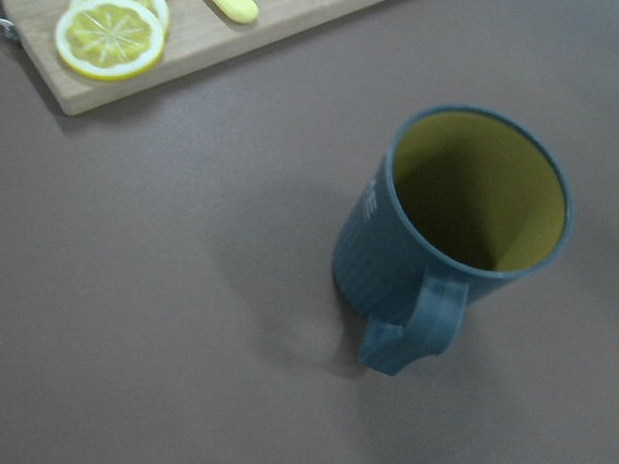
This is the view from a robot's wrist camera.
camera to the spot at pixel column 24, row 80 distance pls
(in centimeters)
29
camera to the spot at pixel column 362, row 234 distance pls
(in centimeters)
23
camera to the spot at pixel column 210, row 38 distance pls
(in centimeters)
31
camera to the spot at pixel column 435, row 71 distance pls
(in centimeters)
37
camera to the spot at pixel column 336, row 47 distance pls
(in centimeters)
36
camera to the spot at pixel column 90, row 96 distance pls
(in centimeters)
28
